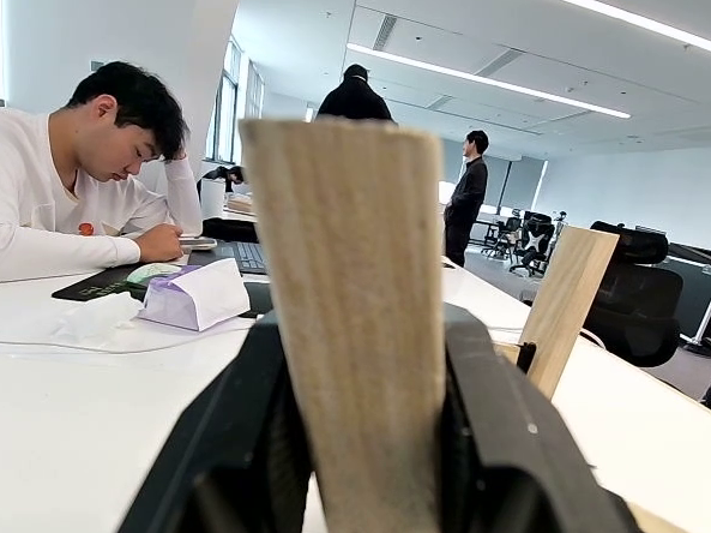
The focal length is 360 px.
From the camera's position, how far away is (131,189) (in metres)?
0.92

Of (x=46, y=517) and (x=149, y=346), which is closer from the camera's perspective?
(x=46, y=517)

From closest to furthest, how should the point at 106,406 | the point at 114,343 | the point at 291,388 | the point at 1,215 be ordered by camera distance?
the point at 291,388, the point at 106,406, the point at 114,343, the point at 1,215

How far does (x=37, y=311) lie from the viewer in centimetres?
45.0

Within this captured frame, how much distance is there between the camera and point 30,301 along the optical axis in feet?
1.53

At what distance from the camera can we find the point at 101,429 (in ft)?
0.94

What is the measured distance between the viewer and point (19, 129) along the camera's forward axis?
681 millimetres

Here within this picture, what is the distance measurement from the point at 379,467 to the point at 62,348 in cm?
44.7

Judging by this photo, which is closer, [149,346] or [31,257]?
[149,346]

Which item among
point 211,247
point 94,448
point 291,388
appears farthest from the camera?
point 211,247

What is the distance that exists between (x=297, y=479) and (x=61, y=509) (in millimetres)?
254

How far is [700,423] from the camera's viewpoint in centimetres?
42.3

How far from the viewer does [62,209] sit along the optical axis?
2.478 ft

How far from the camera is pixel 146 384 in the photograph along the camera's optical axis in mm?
348

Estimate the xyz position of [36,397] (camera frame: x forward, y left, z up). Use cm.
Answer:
(30.7, 26.9, -11.1)

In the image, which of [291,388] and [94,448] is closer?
[291,388]

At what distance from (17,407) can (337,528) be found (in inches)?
14.10

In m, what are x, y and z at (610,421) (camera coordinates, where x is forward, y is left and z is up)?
(0.400, -0.292, -0.178)

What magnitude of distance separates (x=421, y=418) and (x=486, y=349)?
0.057 ft

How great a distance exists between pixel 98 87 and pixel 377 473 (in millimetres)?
991

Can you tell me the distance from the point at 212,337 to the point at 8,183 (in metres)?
0.47

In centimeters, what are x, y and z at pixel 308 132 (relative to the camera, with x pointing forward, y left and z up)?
(5.2, 0.6, 1.9)

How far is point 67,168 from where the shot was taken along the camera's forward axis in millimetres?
776
